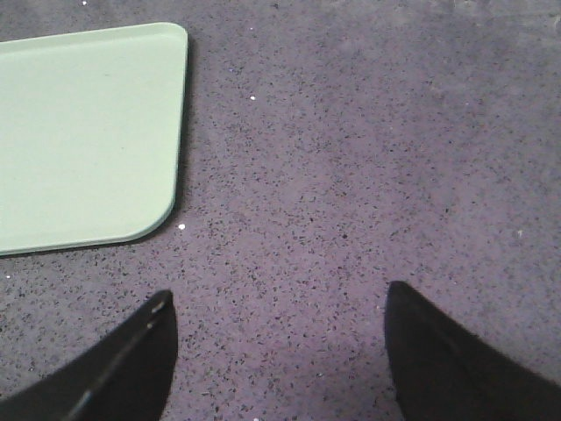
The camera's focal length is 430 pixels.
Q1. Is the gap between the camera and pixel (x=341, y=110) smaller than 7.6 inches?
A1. No

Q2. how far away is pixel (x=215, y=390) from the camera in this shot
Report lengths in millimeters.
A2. 246 millimeters

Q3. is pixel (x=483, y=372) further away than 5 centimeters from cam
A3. Yes

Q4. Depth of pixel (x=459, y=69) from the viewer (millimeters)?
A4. 385 millimeters

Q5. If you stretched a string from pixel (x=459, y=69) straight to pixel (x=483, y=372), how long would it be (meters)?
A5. 0.367 meters

